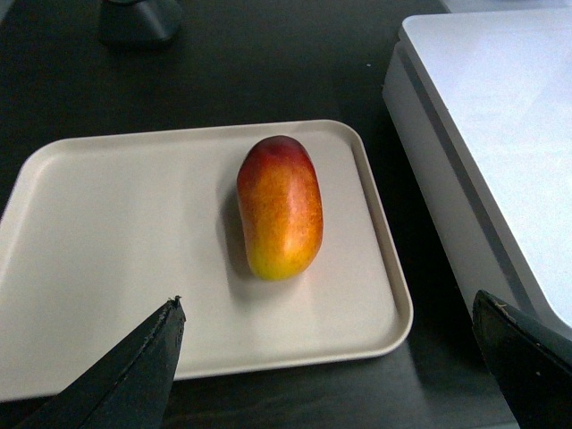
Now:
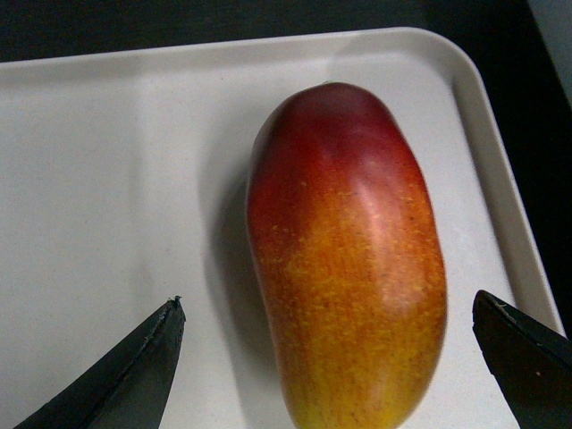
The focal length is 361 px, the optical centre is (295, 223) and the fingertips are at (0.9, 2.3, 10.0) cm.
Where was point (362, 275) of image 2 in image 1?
[278, 193]
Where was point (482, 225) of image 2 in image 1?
[362, 211]
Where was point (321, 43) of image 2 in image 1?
[282, 126]
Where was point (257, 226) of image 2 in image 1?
[240, 184]
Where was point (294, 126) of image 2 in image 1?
[258, 148]
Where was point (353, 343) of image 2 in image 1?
[273, 218]
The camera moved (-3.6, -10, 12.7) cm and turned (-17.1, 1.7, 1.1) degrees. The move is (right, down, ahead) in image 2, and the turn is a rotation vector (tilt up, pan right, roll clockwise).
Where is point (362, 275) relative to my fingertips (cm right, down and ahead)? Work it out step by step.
In image 1: (278, 193)
Lens distortion: small
Without the rotation = (278, 193) rotated by (17.1, -1.7, -1.1) degrees = (264, 79)
Disparity in y = 79 - 275 = -196 px
Pixels from centre = 79 - 223 = -144 px
Depth = (focal length * move down - pixels from centre * move ahead) / disparity = (361 * (-10) - (-144) * 12.7) / (-196) = (-3610 - (-1828.8)) / (-196) = -1781.2 / (-196) = 9.1 cm
Right of the camera = (x - centre x) * depth / focal length = (362 - 295) * 9.1 / 361 = 1.7 cm
Down from the camera = (y - centre y) * depth / focal length = (275 - 223) * 9.1 / 361 = 1.3 cm
From the fingertips = (right, down, depth) - fingertips = (1.7, 1.3, 9.1) - (0.9, 2.3, 10.0) = (0.8, -1.0, -0.9) cm
Would closing now pinch that exact spot? maybe
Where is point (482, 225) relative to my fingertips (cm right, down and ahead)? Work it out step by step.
In image 1: (362, 211)
Lens distortion: small
Without the rotation = (362, 211) rotated by (17.1, -1.7, -1.1) degrees = (353, 98)
Disparity in x = 353 - 482 = -129 px
Pixels from centre = 353 - 295 = 58 px
Depth = (focal length * move right - pixels from centre * move ahead) / disparity = (361 * (-3.6) - 58 * 12.7) / (-129) = (-1299.6 - 736.6) / (-129) = -2036.2 / (-129) = 15.8 cm
Right of the camera = (x - centre x) * depth / focal length = (482 - 295) * 15.8 / 361 = 8.2 cm
Down from the camera = (y - centre y) * depth / focal length = (225 - 223) * 15.8 / 361 = 0.1 cm
From the fingertips = (right, down, depth) - fingertips = (8.2, 0.1, 15.8) - (0.9, 2.3, 10.0) = (7.3, -2.2, 5.8) cm
Would closing now pinch that exact spot? no
